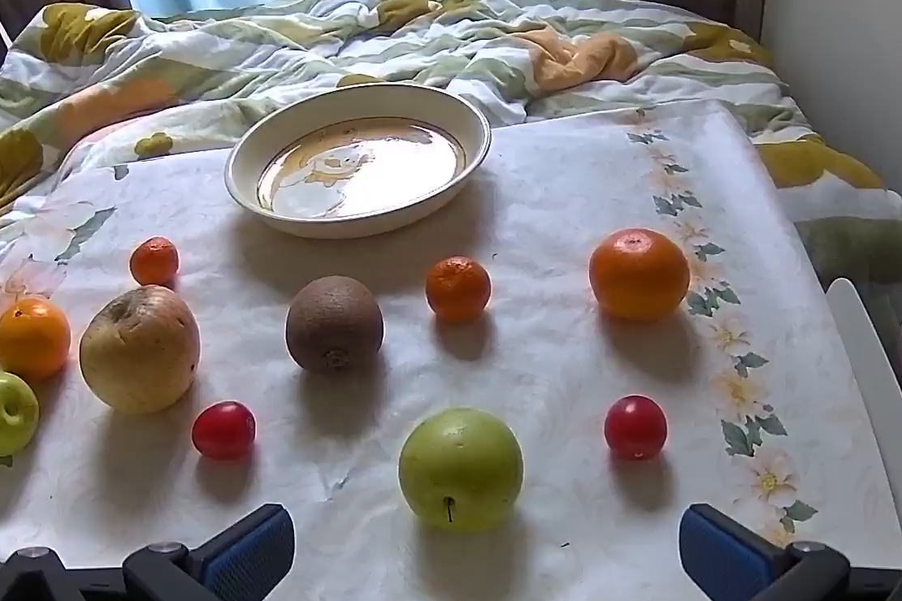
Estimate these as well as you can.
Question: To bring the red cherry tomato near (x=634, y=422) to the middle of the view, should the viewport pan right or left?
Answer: right

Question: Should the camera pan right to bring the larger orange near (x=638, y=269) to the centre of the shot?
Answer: yes

